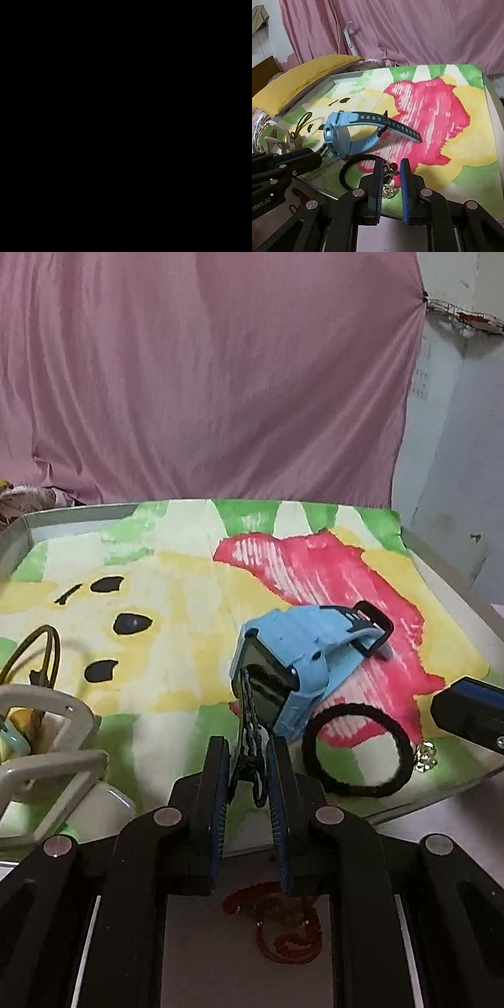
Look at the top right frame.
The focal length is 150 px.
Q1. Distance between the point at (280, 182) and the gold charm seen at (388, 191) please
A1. 0.096 m or so.

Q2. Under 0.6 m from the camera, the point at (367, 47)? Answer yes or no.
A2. no

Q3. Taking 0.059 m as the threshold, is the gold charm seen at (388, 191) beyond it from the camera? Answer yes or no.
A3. yes

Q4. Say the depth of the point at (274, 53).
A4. I'd say 1.902 m.

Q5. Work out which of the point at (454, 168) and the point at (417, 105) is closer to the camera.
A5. The point at (454, 168), I think.

